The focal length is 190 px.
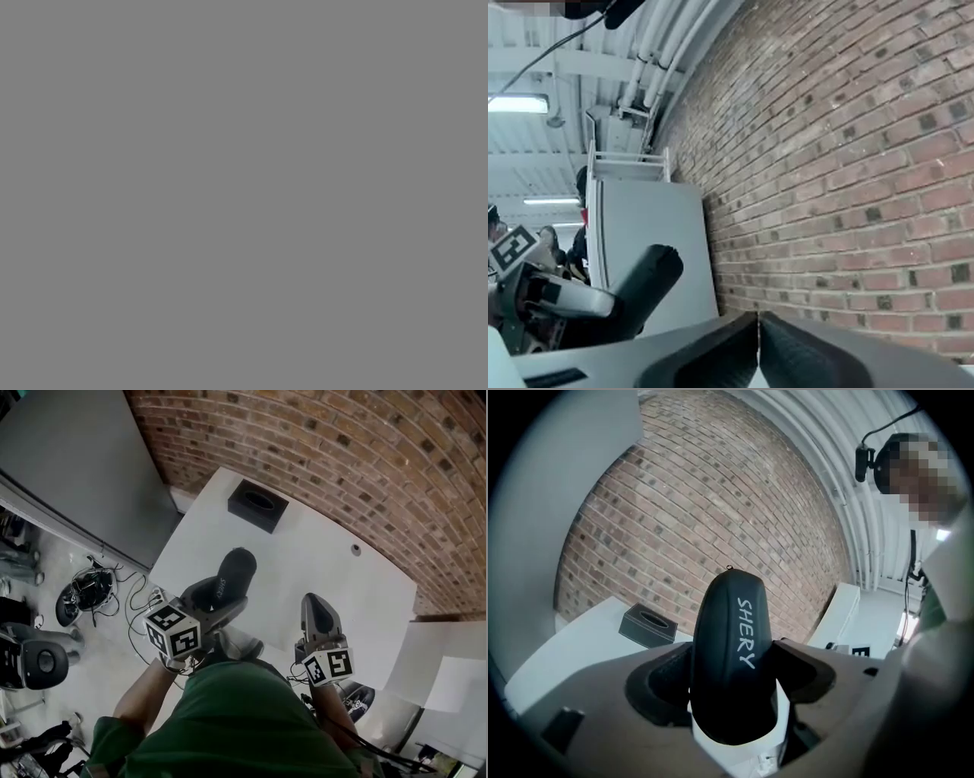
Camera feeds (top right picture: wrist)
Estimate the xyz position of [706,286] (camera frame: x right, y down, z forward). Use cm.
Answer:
(-13.5, 46.5, 90.7)

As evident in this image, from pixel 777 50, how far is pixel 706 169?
2.411 ft

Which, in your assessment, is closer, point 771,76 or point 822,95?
point 822,95

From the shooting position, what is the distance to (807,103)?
59.7 cm

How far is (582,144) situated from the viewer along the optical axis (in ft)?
9.008

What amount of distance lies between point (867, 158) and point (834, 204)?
0.516 feet

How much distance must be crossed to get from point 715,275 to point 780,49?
3.849ft

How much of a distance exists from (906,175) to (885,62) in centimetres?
31.6

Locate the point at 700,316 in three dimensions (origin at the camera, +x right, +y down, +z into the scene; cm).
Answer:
(-16.2, 59.2, 83.4)

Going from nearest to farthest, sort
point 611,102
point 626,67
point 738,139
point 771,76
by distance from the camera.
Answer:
point 771,76
point 738,139
point 626,67
point 611,102

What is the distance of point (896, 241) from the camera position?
0.354 meters

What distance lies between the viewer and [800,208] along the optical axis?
0.607 meters

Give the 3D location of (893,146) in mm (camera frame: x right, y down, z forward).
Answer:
(387, -127, 374)

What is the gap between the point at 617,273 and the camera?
2.342 ft

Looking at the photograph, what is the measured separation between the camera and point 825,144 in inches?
21.16

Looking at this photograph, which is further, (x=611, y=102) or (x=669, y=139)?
(x=611, y=102)

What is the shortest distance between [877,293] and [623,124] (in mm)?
2499

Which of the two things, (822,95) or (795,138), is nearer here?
(822,95)

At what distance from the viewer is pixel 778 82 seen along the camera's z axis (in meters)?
0.709

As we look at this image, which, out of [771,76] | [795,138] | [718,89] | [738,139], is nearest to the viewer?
[795,138]

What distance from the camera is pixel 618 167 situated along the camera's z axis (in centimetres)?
145.4

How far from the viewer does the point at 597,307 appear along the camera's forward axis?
0.140m

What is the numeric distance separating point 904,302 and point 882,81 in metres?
0.573
